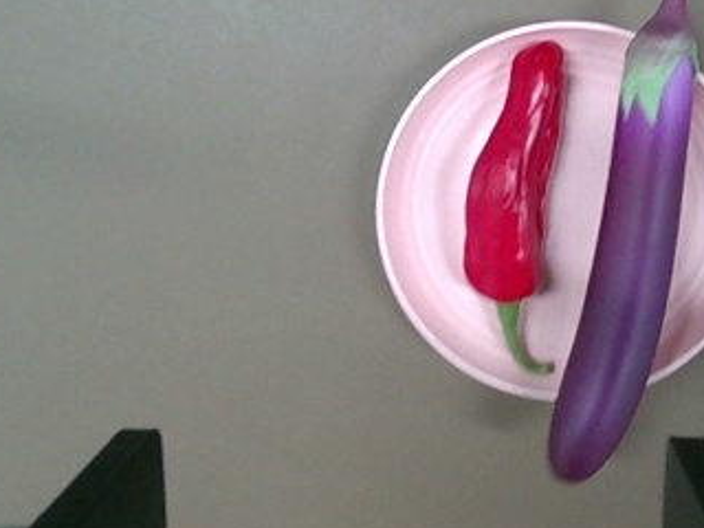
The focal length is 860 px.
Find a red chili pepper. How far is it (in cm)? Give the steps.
Pixel: (511, 203)
Edges: (506, 338), (522, 50)
Apparent size = sqrt((522 - 506)^2 + (338 - 50)^2) = 288 px
Actual size: about 15.3 cm
Depth = focal length * actual size / apparent size = 860 * 15.3 / 288 = 45.7 cm
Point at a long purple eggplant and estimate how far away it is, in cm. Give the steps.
Pixel: (636, 245)
Edges: (600, 223), (676, 238)
Apparent size = sqrt((676 - 600)^2 + (238 - 223)^2) = 77 px
Actual size: about 3.7 cm
Depth = focal length * actual size / apparent size = 860 * 3.7 / 77 = 41.3 cm
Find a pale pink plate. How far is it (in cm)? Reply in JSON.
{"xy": [421, 199], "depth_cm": 46.0}
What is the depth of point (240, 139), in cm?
47.9
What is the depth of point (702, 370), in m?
0.470
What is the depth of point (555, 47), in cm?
43.5
